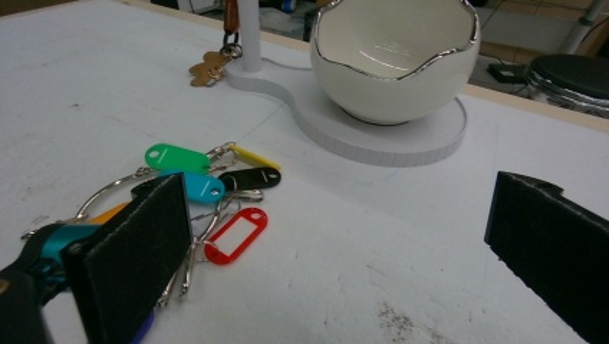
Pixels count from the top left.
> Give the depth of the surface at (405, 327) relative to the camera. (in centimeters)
Close to 16.0 cm.
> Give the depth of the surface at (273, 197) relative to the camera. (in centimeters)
Close to 22.3 cm.
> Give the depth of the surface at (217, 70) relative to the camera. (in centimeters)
Close to 34.4 cm.
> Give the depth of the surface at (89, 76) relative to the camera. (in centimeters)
Close to 34.0 cm.
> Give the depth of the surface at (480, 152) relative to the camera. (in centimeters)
Close to 27.5 cm.
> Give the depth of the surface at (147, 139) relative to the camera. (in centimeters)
Close to 26.4 cm.
